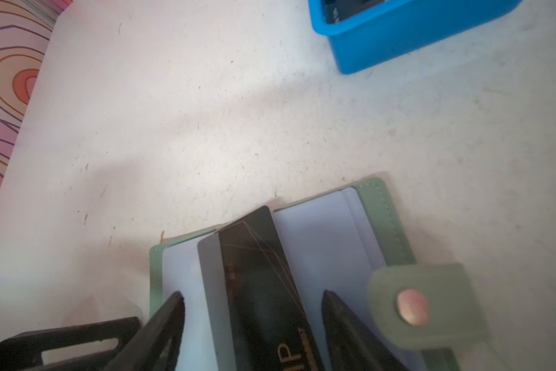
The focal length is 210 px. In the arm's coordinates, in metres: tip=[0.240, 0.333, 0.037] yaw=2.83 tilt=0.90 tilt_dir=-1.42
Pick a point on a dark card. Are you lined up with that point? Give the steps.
Dark card: pixel (255, 272)
Spot straight below the gripper: (260, 298)
Gap right in the image ≈ -0.002 m
Gap up in the image ≈ 0.011 m
Image right, in the arm's axes = (cos(yaw), sin(yaw)) = (cos(2.83), sin(2.83)) = (-0.952, 0.307)
Image up, in the arm's axes = (-sin(yaw), cos(yaw)) = (-0.307, -0.952)
Move = gap right × image right + gap up × image up = -0.002 × (-0.952, 0.307) + 0.011 × (-0.307, -0.952) = (-0.001, -0.011) m
Goal = tip + move = (0.240, 0.333) + (-0.001, -0.011) = (0.239, 0.322) m
Length of the move = √((-0.001)² + (-0.011)²) = 0.011 m
Lined up (within 0.02 m)? 0.011 < 0.02, so yes
